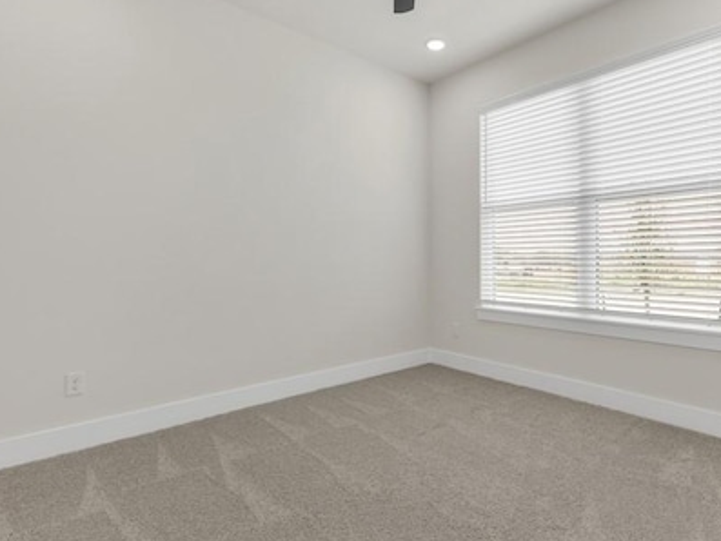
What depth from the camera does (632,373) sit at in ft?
9.50

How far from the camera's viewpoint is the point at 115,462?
2602 mm

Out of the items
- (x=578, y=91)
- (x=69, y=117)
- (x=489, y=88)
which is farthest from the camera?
(x=489, y=88)

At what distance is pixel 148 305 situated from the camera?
298 cm

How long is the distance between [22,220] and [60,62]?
857mm

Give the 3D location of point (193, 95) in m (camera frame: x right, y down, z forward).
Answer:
(-1.04, -1.13, 3.06)

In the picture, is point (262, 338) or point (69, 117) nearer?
point (69, 117)

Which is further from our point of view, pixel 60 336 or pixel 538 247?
pixel 538 247

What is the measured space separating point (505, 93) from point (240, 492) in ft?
10.8

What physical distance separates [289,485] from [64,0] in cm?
275

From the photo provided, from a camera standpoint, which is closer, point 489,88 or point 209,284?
point 209,284

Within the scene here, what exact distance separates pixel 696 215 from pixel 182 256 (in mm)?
3108

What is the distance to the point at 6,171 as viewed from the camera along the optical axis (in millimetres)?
2521

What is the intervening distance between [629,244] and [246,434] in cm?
264

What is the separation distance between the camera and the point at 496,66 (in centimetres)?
372

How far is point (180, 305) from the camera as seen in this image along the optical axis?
3.10 metres

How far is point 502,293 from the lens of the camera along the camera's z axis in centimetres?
385

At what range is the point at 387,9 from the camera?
3.07m

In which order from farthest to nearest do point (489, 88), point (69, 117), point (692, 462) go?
point (489, 88) → point (69, 117) → point (692, 462)

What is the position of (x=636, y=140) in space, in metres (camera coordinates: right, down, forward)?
(1.79, -0.84, 2.81)

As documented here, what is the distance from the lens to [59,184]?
2658mm

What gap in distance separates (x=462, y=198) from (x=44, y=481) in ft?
10.9

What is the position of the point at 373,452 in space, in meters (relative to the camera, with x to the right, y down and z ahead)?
(0.09, 0.94, 2.56)
